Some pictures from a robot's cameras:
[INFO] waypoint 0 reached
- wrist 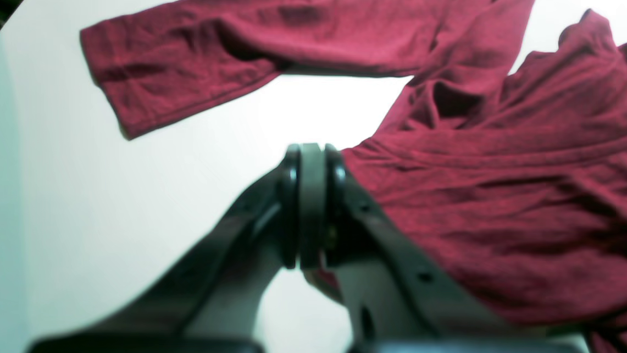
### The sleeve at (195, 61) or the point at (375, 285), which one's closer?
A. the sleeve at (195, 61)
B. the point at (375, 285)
B

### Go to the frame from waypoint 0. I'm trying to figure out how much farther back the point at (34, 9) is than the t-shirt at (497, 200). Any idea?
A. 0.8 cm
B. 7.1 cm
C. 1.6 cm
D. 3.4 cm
D

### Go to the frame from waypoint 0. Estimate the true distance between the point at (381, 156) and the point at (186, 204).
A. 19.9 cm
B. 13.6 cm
B

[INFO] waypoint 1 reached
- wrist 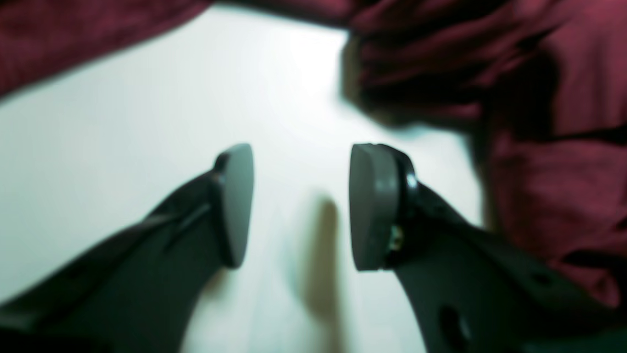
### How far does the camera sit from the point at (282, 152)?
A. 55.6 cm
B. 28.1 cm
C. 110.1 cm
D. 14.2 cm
D

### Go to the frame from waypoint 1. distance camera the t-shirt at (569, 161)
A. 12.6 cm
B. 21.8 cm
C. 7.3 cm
A

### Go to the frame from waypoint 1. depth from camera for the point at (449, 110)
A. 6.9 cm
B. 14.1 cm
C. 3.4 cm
B

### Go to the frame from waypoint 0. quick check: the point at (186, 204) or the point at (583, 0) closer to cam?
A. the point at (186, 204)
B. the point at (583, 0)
A

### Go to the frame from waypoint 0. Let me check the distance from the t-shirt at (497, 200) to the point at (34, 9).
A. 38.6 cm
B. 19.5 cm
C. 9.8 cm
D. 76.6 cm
A

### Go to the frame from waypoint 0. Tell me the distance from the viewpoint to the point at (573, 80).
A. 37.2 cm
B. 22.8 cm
B

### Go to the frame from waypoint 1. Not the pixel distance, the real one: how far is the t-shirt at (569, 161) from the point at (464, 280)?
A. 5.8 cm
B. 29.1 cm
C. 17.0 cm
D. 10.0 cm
D

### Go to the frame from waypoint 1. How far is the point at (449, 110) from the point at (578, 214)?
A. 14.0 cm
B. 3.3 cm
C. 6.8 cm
C

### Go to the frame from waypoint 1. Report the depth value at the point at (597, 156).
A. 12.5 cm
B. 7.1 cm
A

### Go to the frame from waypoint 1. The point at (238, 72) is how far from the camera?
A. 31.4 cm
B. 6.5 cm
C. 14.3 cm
C

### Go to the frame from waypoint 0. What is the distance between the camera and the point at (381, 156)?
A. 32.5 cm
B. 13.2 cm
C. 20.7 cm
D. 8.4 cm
C

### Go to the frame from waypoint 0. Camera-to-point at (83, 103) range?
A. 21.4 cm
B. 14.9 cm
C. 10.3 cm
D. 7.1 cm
A

